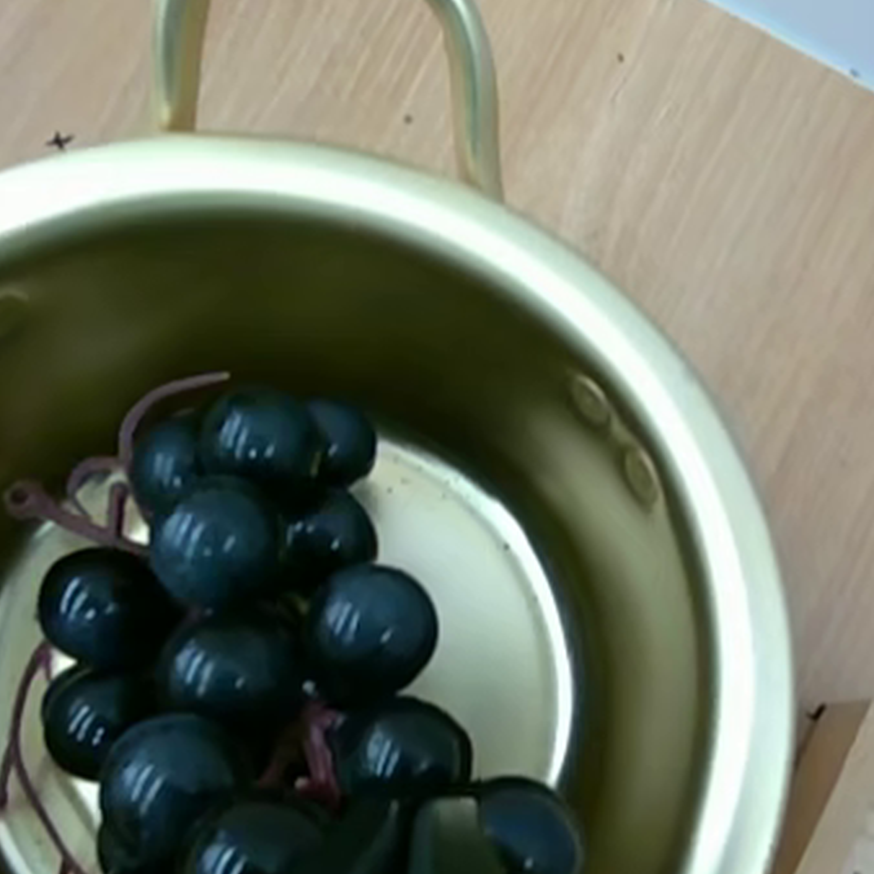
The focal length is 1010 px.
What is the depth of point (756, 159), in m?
0.25
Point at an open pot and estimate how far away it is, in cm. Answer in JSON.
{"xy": [730, 614], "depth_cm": 14.9}
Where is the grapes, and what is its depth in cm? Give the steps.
Position in the image: (226, 549)
Edges: (173, 597), (264, 505)
Span in pixels = sqrt((264 - 173)^2 + (597 - 505)^2) = 129 px
Physical span ≈ 2.0 cm
Distance = focal length * physical span / span in pixels = 1010 * 2.0 / 129 = 15.7 cm
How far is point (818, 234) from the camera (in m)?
0.24
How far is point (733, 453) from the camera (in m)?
0.15
